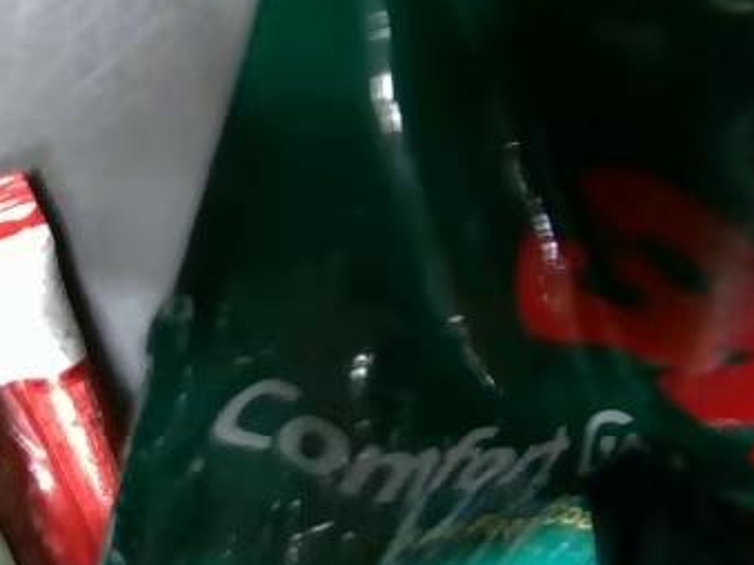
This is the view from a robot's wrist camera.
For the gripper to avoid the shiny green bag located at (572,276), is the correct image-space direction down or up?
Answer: down
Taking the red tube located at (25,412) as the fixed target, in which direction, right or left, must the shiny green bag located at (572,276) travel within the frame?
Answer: left
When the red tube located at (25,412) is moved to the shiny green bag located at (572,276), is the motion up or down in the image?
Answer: up
